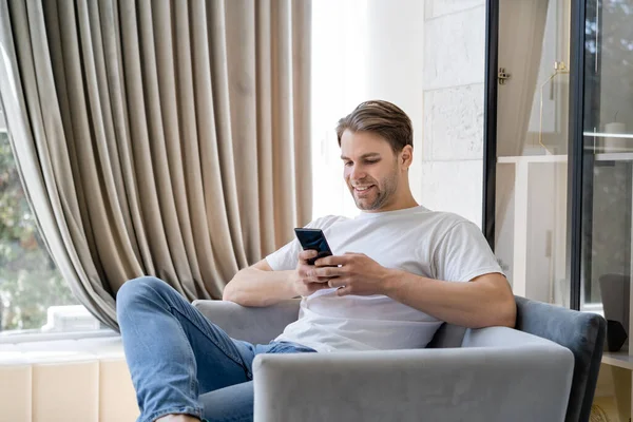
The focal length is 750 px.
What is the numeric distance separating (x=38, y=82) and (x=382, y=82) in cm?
163

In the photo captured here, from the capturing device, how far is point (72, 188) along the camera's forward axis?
3061 millimetres

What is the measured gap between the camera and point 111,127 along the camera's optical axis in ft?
10.3

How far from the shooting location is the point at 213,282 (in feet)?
10.9

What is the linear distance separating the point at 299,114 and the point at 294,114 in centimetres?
2

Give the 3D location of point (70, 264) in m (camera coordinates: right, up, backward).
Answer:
(-1.01, -0.22, -3.10)

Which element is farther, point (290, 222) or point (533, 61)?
point (290, 222)

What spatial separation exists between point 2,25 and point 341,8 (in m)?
1.63

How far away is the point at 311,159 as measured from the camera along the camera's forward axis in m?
3.57

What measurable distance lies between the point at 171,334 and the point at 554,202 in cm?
156

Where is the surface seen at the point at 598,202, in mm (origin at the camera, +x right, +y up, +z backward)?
(935, 30, -2500)

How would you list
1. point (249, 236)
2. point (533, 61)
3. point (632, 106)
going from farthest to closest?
point (249, 236) > point (533, 61) > point (632, 106)

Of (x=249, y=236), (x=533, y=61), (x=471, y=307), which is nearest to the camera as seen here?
(x=471, y=307)

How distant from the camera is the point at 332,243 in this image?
220 cm

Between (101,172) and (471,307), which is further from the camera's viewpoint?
(101,172)

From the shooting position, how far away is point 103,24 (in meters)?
3.12

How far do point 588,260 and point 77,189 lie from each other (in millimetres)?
2011

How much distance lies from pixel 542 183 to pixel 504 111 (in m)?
0.39

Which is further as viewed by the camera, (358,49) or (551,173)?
(358,49)

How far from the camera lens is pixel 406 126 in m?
2.11

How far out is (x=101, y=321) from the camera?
3.20 metres

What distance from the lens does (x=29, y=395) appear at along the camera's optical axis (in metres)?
2.85

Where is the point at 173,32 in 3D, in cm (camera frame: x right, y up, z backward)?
(-63, 78, -331)
